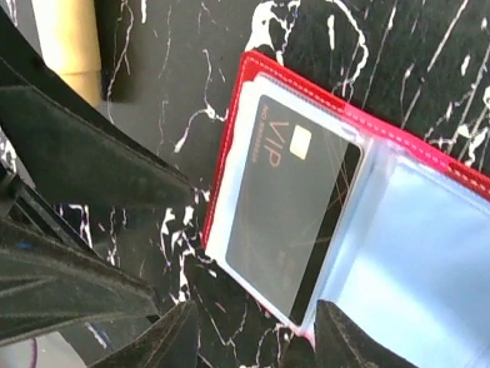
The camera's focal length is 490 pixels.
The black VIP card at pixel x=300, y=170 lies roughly 0.067 m from the fingertips.
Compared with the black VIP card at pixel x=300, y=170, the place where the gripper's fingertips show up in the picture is lower.
